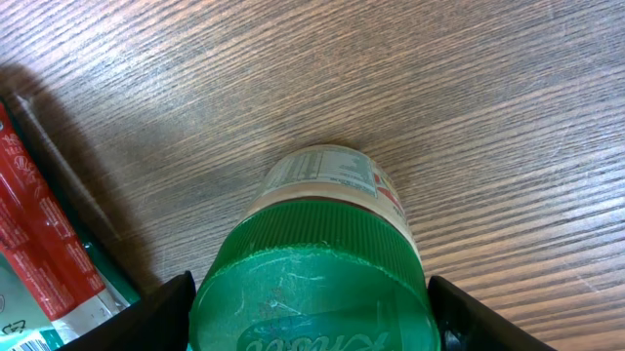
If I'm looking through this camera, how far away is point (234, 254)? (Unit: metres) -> I'd estimate 0.077 m.
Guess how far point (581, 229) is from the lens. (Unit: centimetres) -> I'd estimate 14.9 cm.
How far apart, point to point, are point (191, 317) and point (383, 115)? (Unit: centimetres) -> They're about 10.7 cm apart.
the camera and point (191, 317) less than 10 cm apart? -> Yes
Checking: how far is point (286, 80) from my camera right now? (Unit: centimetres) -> Roughly 13.9 cm from the viewpoint.
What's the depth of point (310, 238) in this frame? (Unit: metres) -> It's 0.074 m away.
